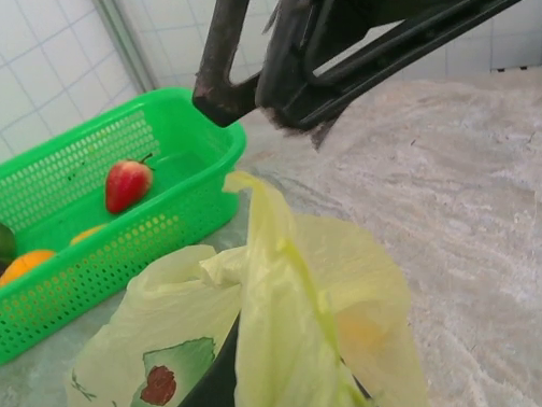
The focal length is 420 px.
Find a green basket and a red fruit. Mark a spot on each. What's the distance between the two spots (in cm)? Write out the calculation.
Green basket: pixel (112, 270), depth ≈ 41.6 cm
Red fruit: pixel (128, 184), depth ≈ 53.2 cm
Offset in the image plane ≈ 8.0 cm
Depth offset = 53.2 − 41.6 = 11.6 cm
Straight-line distance = √(offset in the image plane² + depth offset²) = √(8.0² + 11.6²) = 14.1 cm
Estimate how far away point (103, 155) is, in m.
0.589
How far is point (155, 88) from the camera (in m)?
0.878
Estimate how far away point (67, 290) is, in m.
0.394
